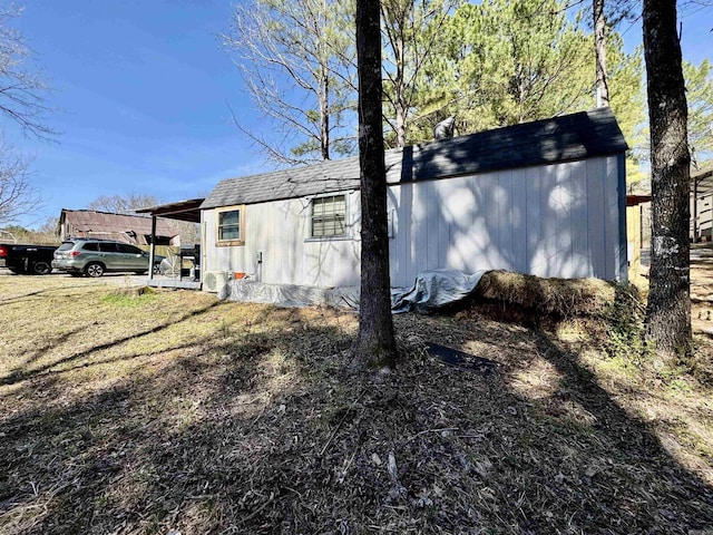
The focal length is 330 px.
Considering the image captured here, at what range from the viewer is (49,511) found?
162 centimetres

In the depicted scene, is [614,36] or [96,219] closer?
[614,36]

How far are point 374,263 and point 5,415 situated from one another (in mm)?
3161

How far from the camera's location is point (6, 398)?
2859 mm

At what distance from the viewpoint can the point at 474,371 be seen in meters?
2.83

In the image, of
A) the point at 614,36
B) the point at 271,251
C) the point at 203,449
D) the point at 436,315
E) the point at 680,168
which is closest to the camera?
the point at 203,449

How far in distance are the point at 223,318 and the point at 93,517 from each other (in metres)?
4.19

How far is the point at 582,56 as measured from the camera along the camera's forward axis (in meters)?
9.81

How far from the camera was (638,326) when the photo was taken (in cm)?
350

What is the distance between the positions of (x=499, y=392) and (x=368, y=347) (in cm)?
107

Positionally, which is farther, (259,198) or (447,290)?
(259,198)

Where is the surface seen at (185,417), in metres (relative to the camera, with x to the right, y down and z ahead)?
(-1.26, 1.11, 2.41)

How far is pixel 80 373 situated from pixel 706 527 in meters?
4.77

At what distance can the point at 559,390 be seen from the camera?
2637 mm

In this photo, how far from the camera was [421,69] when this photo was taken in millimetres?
10773

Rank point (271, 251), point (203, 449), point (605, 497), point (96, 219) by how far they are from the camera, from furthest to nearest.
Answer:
point (96, 219), point (271, 251), point (203, 449), point (605, 497)

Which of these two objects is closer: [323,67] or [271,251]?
[271,251]

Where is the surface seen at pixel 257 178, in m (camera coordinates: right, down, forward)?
(-2.41, -2.17, 8.00)

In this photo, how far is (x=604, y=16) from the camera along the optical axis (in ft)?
18.1

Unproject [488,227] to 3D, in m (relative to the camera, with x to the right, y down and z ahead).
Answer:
(2.16, -0.65, 5.34)

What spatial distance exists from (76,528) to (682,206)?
16.3 ft

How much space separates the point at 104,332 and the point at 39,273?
41.3 ft

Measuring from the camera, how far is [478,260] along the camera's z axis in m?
5.40
